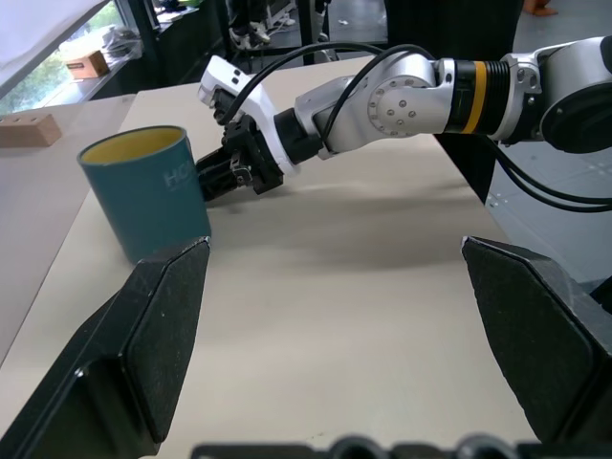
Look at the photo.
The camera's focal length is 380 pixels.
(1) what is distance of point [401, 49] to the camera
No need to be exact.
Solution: 28 centimeters.
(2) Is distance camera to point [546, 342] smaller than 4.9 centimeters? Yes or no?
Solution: No.
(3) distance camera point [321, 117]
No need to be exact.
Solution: 30 centimeters.
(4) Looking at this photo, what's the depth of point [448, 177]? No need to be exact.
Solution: 35 centimeters.
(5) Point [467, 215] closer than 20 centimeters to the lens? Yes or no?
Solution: No.
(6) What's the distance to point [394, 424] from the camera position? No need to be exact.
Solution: 20 centimeters.
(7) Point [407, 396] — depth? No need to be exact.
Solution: 21 centimeters.
